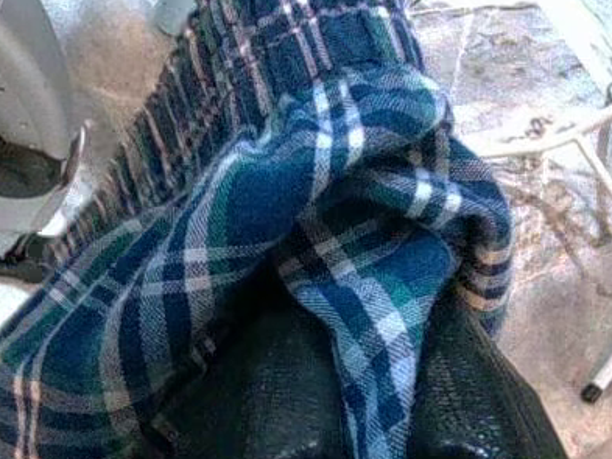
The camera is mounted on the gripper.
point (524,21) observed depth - 1451 mm.
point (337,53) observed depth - 87 mm.
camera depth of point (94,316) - 79 mm.
